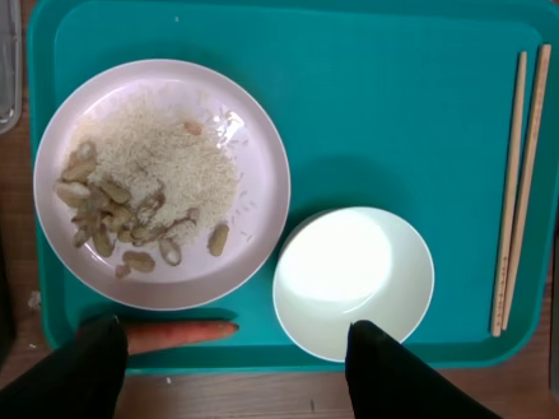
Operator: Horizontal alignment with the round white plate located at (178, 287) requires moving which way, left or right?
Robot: left
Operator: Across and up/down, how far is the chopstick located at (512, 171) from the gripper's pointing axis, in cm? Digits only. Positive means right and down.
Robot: (22.6, 6.2)
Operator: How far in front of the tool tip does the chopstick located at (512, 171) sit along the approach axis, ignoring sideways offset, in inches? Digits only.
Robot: 9.4
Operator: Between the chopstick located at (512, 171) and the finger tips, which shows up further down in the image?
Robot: the finger tips
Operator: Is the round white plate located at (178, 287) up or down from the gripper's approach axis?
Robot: down
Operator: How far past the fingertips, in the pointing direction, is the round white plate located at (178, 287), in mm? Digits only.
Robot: 190
